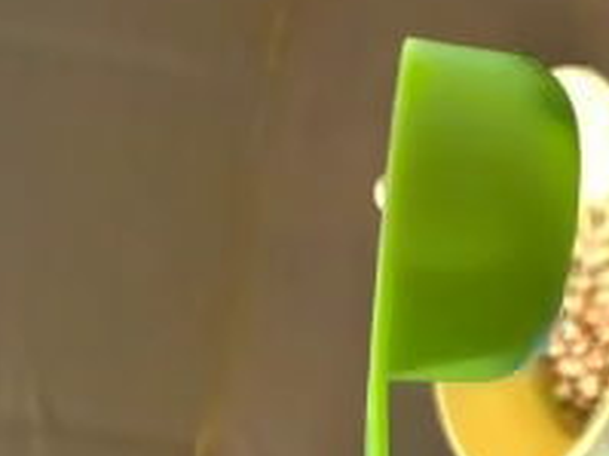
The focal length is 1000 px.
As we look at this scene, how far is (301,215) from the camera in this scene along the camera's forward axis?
0.858 meters

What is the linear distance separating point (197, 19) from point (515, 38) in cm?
60.1

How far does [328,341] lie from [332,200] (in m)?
0.118

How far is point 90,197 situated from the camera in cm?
104.2

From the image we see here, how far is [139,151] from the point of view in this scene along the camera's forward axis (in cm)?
105.2

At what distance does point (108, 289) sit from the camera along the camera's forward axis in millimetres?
1052

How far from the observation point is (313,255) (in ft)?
2.639

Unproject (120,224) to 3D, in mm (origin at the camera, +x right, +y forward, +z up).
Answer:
(-189, 1051, 1)

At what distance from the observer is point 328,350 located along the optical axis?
0.723 meters

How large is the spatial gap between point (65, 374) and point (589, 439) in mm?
880

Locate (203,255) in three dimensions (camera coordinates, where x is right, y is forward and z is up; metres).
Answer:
(-0.106, 1.071, -0.031)

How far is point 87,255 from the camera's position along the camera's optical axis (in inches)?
41.11

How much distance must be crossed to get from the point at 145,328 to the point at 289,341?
278mm

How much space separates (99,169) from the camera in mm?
1044

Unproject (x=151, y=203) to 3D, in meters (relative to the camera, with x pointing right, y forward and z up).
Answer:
(-0.158, 1.058, 0.023)

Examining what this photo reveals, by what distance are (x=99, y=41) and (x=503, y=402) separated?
2.654 ft

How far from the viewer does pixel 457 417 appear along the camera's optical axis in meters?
0.310
